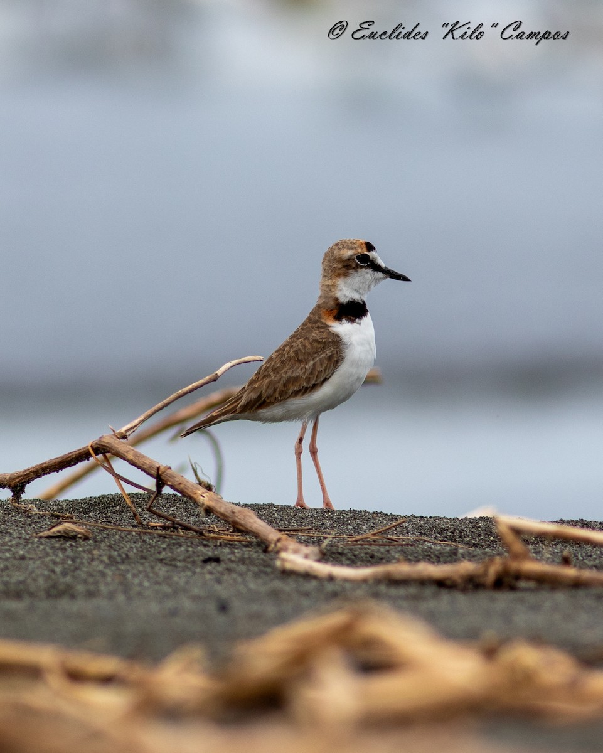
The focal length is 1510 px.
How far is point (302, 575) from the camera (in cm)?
49.4
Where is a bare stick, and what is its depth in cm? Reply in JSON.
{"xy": [165, 425], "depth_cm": 75.1}
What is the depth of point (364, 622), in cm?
39.9
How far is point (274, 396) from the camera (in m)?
0.78
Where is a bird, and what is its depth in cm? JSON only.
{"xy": [316, 356], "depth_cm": 78.6}
